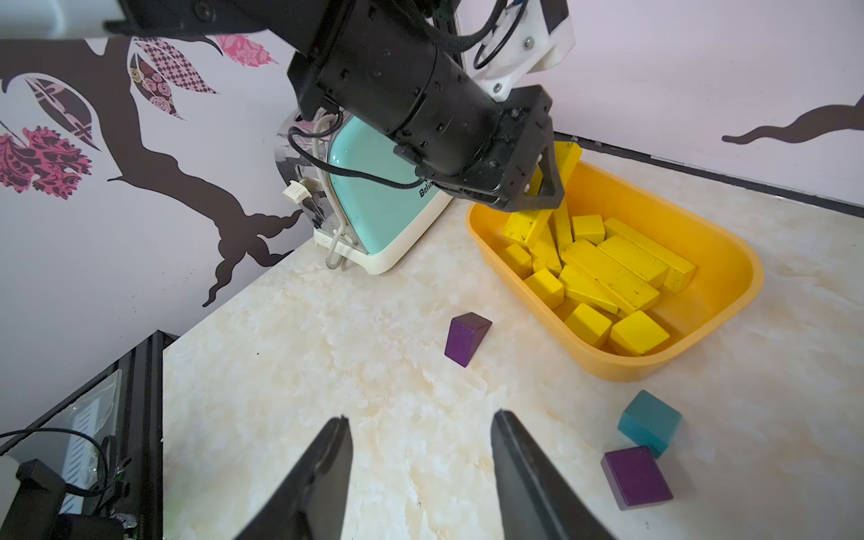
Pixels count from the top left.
Does the width of the purple cube at (637,482) fall short of 20 millimetres? Write 1 for yes and 0 for no.
0

Toward the orange tub at (691,312), does the purple cube at (637,482) need to move up or down in the image?
up

Compared to the teal cube at (649,422), is the orange tub at (691,312) down or up on screen?
up

Does the purple cube at (637,482) need to be pushed right or left to be horizontally centred in the photo?
left

